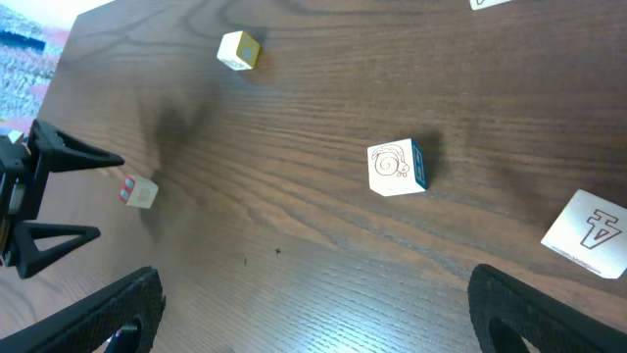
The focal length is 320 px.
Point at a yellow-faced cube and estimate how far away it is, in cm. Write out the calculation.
Position in the image: (238, 52)
Edge pixels: (232, 69), (245, 32)
Size in pixels = sqrt((245 - 232)^2 + (69 - 32)^2) = 39 px
Physical size ≈ 4.2 cm
Distance = focal length * physical size / size in pixels = 320 * 4.2 / 39 = 34.5 cm
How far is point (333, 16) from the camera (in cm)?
31.1
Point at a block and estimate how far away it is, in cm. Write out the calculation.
Position in the image: (397, 176)
Edge pixels: (368, 171), (423, 164)
Size in pixels = sqrt((423 - 368)^2 + (171 - 164)^2) = 55 px
Physical size ≈ 3.7 cm
Distance = focal length * physical size / size in pixels = 320 * 3.7 / 55 = 21.5 cm
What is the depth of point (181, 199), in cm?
36.6
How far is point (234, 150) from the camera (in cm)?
33.8
